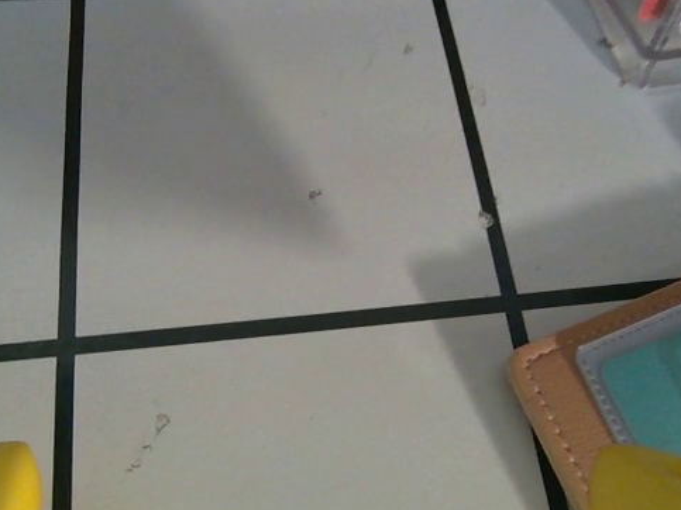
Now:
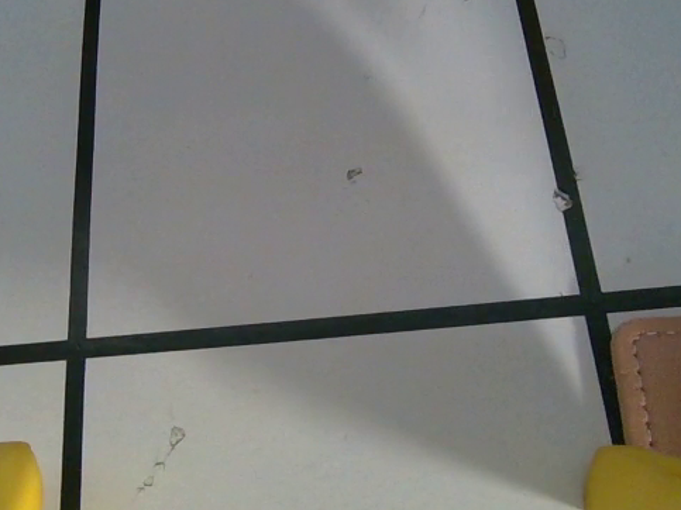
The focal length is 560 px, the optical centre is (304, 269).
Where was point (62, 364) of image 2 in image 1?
[53, 360]
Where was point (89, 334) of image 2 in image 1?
[78, 333]
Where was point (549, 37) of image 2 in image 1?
[472, 87]
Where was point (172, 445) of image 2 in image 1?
[158, 430]
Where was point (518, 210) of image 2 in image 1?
[450, 227]
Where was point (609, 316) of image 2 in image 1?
[524, 313]
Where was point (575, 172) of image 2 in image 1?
[495, 197]
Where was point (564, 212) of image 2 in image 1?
[487, 228]
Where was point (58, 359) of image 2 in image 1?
[49, 356]
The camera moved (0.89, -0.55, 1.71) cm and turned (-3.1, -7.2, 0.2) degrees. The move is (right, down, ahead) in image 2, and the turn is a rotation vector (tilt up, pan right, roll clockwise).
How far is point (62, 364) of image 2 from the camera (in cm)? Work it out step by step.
Same point in image 1: (53, 360)
Lens distortion: small
With the camera's turn undone = (53, 360) rotated by (3.1, 7.2, -0.2) degrees = (135, 326)
Disparity in x = 135 - 62 = 73 px
Pixels from centre = 135 - 304 = -169 px
Depth = (focal length * move right - pixels from centre * move ahead) / disparity = (560 * 0.89 - (-169) * 1.71) / 73 = (498.4 - (-288.99)) / 73 = 787.39 / 73 = 10.8 cm
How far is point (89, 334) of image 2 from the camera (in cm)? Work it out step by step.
Same point in image 1: (78, 333)
Lens distortion: small
With the camera's turn undone = (78, 333) rotated by (3.1, 7.2, -0.2) degrees = (157, 301)
Disparity in x = 157 - 89 = 68 px
Pixels from centre = 157 - 304 = -147 px
Depth = (focal length * move right - pixels from centre * move ahead) / disparity = (560 * 0.89 - (-147) * 1.71) / 68 = (498.4 - (-251.37)) / 68 = 749.77 / 68 = 11.0 cm
